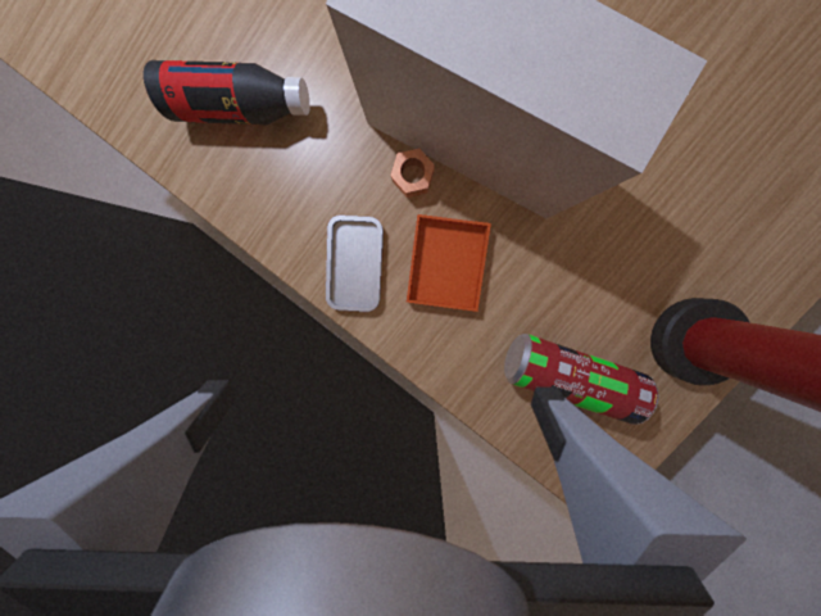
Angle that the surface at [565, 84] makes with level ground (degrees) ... 0 deg
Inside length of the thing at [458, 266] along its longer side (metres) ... 0.085 meters
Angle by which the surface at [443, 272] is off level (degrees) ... 0 deg
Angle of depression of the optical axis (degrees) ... 84 deg
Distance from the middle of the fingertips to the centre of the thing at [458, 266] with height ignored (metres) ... 0.069 meters
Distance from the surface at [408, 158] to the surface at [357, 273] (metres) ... 0.127 meters
